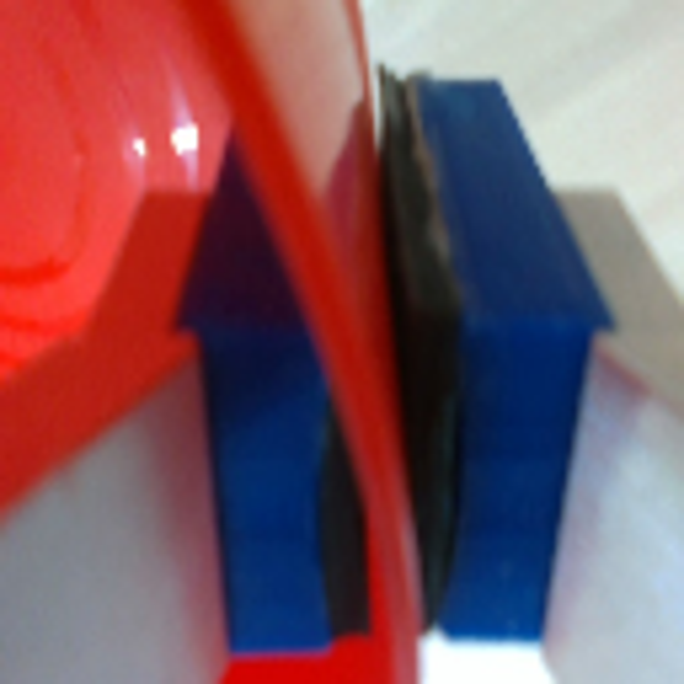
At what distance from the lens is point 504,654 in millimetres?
289

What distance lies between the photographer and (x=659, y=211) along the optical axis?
286mm

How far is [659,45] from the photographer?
27.5cm
